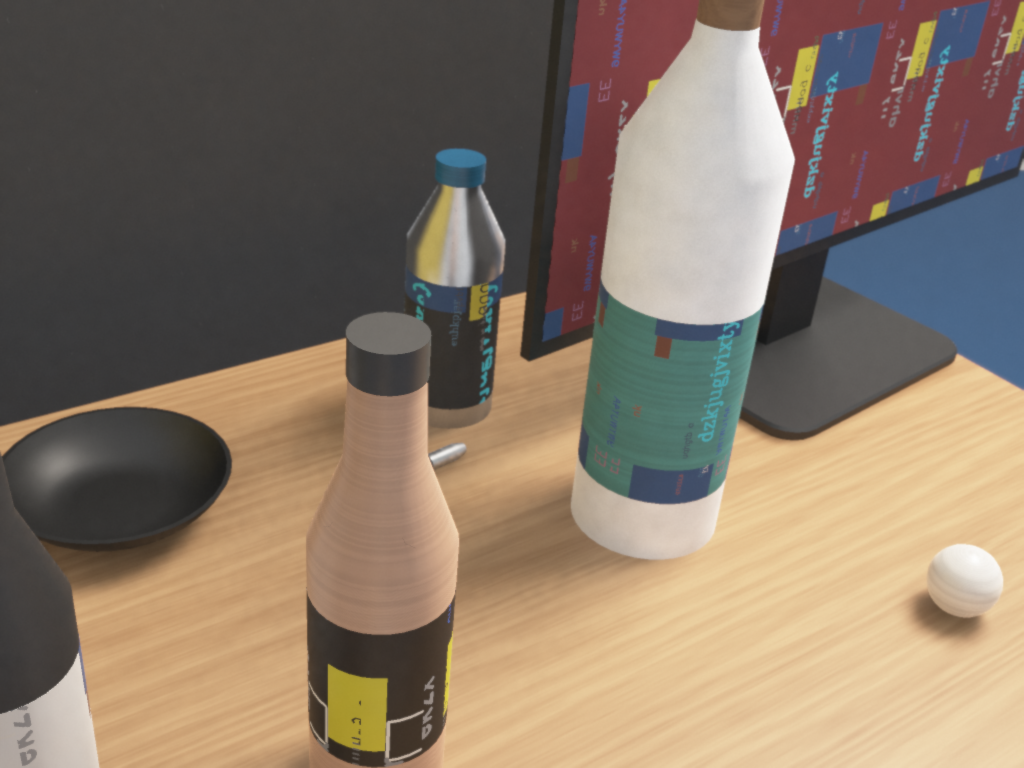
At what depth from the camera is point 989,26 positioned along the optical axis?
0.876m

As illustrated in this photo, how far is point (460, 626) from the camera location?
2.062 feet

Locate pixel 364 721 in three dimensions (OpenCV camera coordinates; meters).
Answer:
(-0.060, 0.136, 0.483)

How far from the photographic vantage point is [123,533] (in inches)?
26.14

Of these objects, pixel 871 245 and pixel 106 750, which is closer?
pixel 106 750

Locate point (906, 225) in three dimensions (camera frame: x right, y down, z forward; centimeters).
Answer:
(91.9, -36.9, 278.6)

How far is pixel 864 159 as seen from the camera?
844 millimetres

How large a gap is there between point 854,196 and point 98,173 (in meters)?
0.546

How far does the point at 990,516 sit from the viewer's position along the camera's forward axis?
2.455 ft

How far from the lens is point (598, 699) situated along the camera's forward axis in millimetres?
593

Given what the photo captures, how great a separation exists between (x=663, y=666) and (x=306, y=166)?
1.748ft

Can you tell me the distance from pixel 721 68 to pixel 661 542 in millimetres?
267

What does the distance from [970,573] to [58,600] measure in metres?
0.464

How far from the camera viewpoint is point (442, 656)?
0.485 meters

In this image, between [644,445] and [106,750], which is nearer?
[106,750]

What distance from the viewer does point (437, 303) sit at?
73.5 cm

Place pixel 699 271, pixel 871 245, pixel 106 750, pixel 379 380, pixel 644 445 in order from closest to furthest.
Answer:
pixel 379 380, pixel 106 750, pixel 699 271, pixel 644 445, pixel 871 245
